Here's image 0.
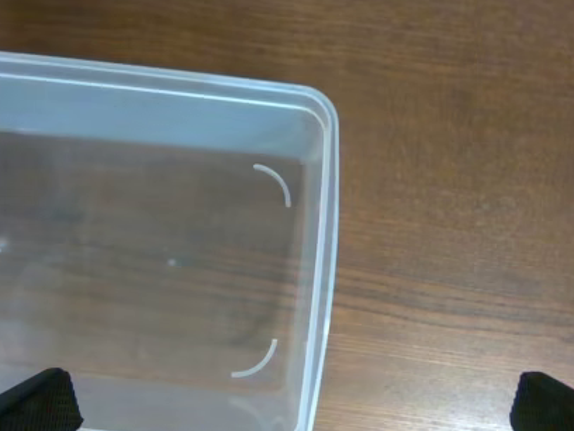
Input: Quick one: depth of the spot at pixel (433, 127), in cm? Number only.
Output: 32.2
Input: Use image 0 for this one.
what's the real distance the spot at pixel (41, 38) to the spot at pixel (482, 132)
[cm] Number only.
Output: 32.3
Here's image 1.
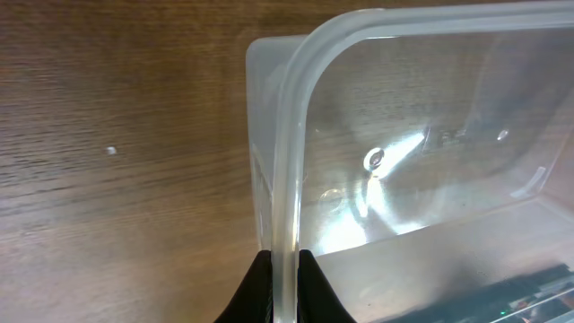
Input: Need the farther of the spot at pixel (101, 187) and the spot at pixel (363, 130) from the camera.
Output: spot at pixel (363, 130)
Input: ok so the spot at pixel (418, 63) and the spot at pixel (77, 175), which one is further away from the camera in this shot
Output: spot at pixel (418, 63)
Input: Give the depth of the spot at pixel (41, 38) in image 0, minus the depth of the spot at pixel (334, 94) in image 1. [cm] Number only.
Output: 14.7
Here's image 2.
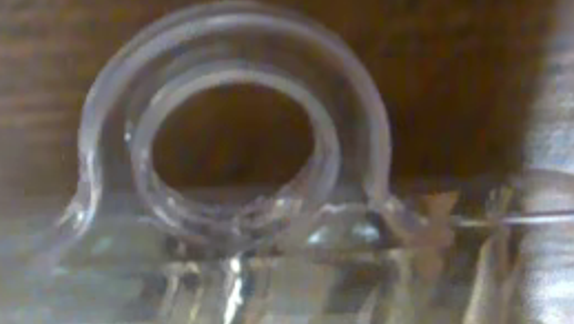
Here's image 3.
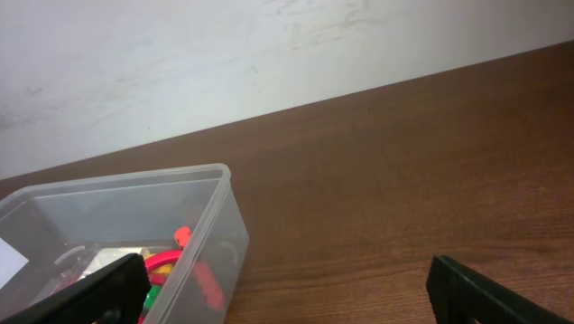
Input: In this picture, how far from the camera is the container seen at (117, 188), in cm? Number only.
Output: 33.6
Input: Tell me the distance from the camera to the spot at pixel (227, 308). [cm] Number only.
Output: 27.2
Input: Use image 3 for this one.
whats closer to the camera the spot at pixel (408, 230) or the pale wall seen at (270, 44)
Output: spot at pixel (408, 230)
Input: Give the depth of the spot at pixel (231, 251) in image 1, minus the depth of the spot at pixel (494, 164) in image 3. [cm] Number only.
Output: -10.2
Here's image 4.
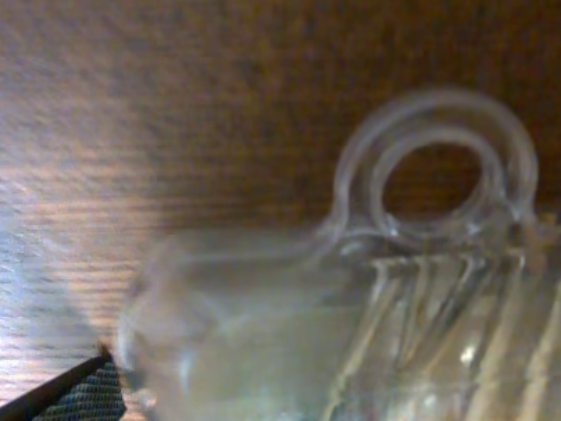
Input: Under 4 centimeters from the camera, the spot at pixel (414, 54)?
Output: No
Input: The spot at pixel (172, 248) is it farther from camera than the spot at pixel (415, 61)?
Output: Yes
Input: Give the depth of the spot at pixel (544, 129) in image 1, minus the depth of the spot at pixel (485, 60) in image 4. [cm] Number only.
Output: 22.0
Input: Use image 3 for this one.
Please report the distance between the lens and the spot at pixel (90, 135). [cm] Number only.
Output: 65.2
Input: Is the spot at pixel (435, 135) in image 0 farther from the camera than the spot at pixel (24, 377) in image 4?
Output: Yes
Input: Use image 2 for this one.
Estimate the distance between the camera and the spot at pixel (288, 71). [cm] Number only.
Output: 7.0
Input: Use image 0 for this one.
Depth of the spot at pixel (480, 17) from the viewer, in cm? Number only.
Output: 32.1
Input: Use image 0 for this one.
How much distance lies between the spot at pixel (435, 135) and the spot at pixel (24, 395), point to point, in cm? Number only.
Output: 29.9
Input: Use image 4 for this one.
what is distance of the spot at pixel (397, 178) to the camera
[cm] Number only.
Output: 7.2
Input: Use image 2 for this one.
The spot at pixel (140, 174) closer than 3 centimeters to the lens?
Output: No
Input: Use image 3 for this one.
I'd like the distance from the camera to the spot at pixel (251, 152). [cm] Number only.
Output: 50.9
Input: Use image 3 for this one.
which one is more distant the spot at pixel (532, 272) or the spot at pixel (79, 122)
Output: spot at pixel (79, 122)
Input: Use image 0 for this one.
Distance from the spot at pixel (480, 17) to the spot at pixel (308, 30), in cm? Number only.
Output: 12.1
